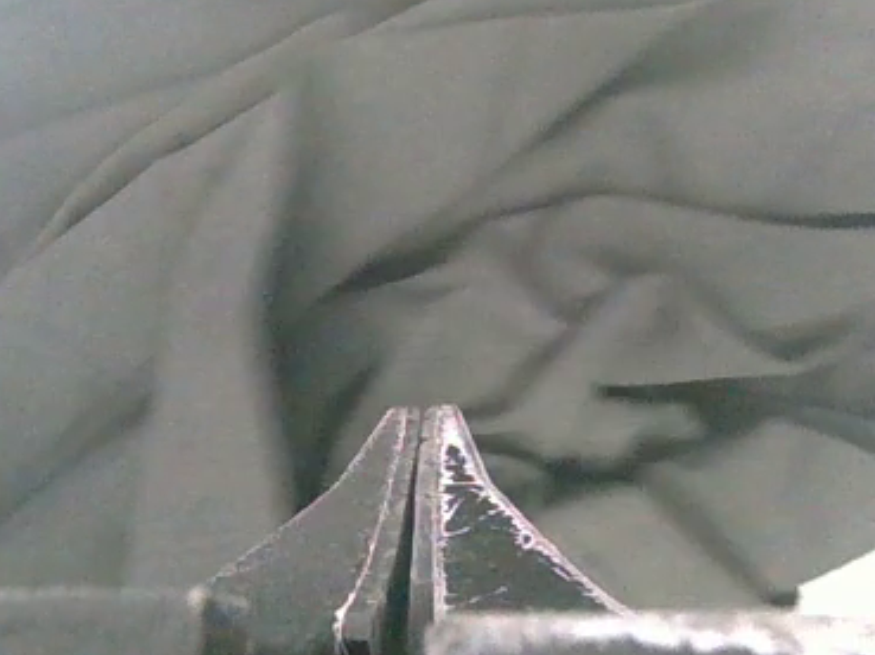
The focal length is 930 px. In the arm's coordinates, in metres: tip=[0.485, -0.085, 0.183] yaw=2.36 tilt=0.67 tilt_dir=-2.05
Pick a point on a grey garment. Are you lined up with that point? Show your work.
Grey garment: at (724, 155)
Where the gripper would land, going straight down: (502, 322)
Offset right in the image ~ 0.048 m
Offset up in the image ~ 0.038 m
Image right, in the arm's axes = (cos(yaw), sin(yaw)) = (cos(2.36), sin(2.36)) = (-0.710, 0.704)
Image up, in the arm's axes = (-sin(yaw), cos(yaw)) = (-0.704, -0.710)
Move = offset right * image right + offset up * image up = 0.048 * (-0.710, 0.704) + 0.038 * (-0.704, -0.710) = (-0.061, 0.007) m
Goal = tip + move = (0.485, -0.085) + (-0.061, 0.007) = (0.424, -0.078) m
Length of the move = sqrt((-0.061)**2 + 0.007**2) = 0.061 m
Lined up (within 0.02 m)? 0.061 >= 0.02, so no
